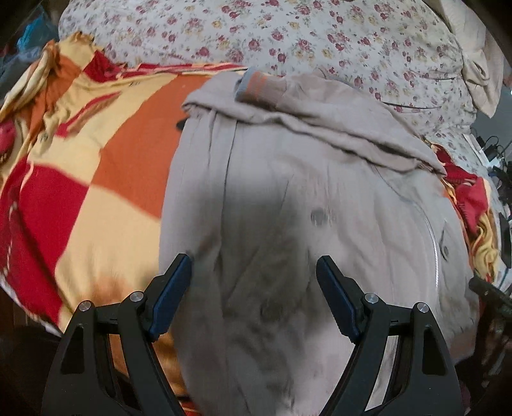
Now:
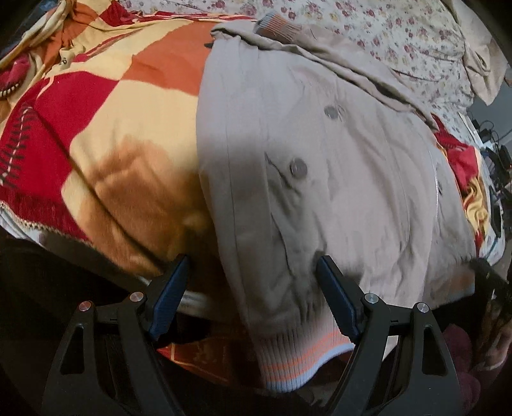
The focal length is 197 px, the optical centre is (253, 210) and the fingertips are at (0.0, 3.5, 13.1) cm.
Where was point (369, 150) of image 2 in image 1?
[361, 261]
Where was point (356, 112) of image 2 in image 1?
[349, 212]
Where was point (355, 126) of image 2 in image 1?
[347, 232]
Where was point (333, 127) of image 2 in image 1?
[320, 236]
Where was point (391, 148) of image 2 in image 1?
[387, 254]
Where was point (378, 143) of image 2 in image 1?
[372, 250]
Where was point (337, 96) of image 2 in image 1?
[328, 191]
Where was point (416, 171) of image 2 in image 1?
[413, 278]
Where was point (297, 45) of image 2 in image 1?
[281, 114]
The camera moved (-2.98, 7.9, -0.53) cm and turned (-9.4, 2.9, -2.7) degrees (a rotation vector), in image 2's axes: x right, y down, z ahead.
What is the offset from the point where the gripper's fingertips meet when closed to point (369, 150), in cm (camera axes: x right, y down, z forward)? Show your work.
Same point in image 1: (361, 261)
Lens distortion: too large to triangulate
Depth by eye ≈ 14.8 cm
Right of the camera ≈ 10.4 cm
Down from the camera ≈ -5.3 cm
Offset = (right, down, depth) - fingertips = (10.4, -5.3, 14.8) - (0.0, 3.5, 13.1) = (10.4, -8.8, 1.7) cm
Between the fingers? no
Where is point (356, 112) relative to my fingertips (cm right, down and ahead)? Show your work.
Same point in image 1: (349, 212)
Lens distortion: too large to triangulate
Depth by eye ≈ 15.9 cm
Right of the camera ≈ 10.2 cm
Down from the camera ≈ -9.7 cm
Offset = (right, down, depth) - fingertips = (10.2, -9.7, 15.9) - (0.0, 3.5, 13.1) = (10.2, -13.2, 2.8) cm
Between the fingers? no
